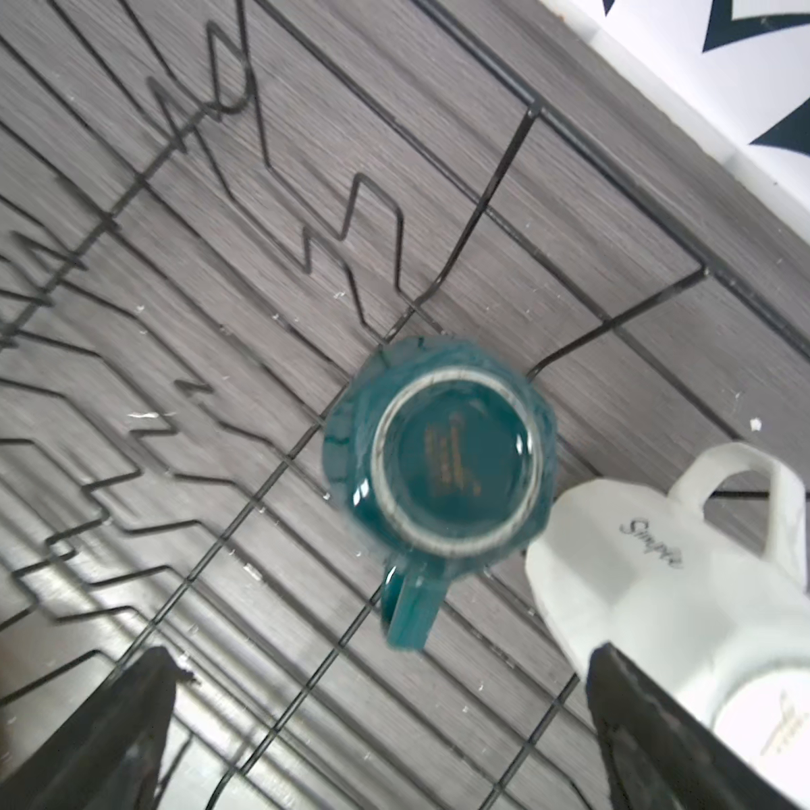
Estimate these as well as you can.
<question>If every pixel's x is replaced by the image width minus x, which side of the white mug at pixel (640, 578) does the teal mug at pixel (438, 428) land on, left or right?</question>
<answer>right</answer>
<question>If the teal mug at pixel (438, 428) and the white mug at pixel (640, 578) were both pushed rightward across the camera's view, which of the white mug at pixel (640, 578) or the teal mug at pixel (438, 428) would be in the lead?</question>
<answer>the white mug</answer>
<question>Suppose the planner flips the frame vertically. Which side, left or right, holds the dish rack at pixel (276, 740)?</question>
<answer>left</answer>
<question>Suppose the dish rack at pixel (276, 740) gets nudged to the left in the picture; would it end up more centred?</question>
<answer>no</answer>
